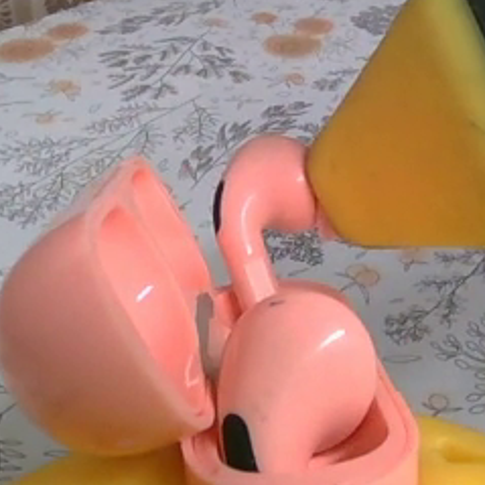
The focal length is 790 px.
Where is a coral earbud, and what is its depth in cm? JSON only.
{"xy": [301, 368], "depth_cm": 6.9}
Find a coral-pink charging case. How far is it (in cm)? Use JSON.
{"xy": [92, 321], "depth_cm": 5.9}
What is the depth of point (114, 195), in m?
0.079
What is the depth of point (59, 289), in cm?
6.1
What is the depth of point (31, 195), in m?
0.383
